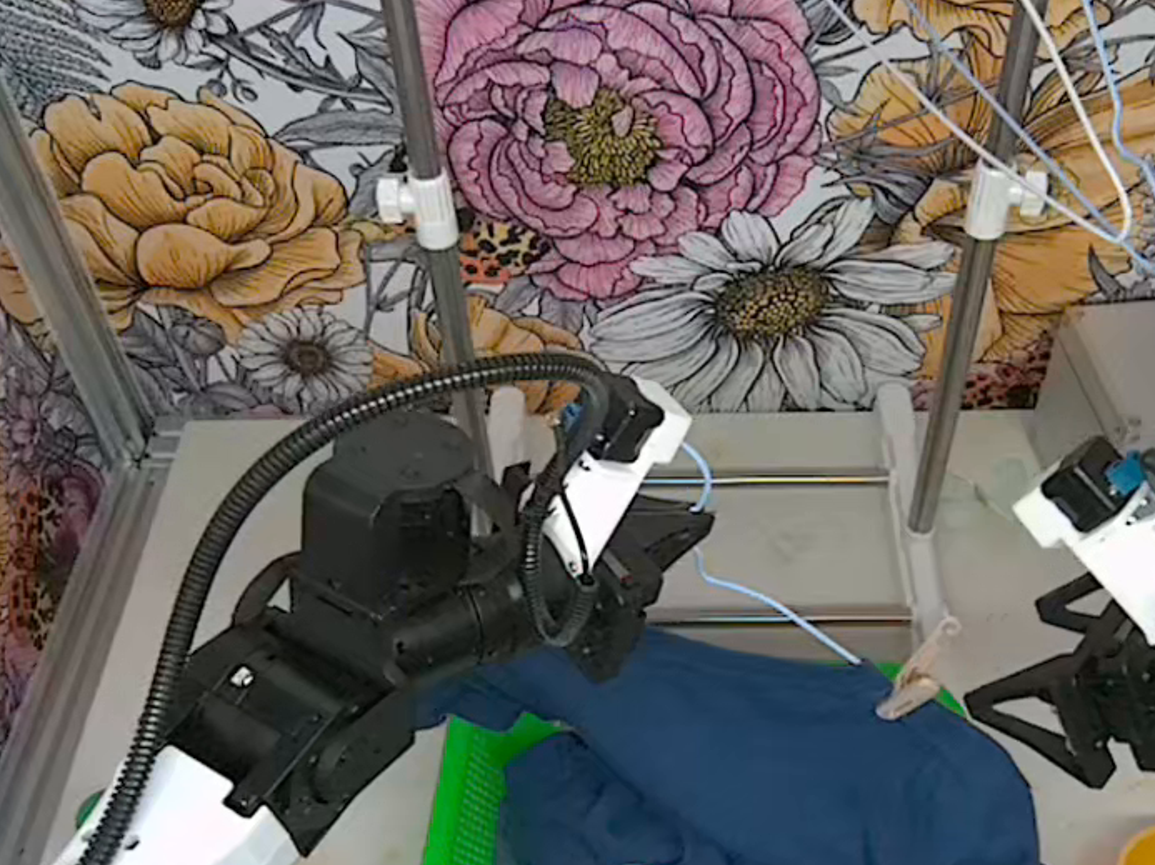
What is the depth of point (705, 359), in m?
1.23
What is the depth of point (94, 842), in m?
0.45
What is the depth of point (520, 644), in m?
0.59
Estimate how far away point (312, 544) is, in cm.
50.6
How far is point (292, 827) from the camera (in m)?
0.49
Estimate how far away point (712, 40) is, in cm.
98.1
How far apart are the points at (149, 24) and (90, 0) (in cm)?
4.3
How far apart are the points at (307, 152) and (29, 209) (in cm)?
23.5
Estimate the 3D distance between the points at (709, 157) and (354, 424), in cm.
70.5
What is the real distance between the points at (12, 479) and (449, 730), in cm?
46.8
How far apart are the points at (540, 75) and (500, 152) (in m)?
0.08
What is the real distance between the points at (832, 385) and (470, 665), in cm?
75.2
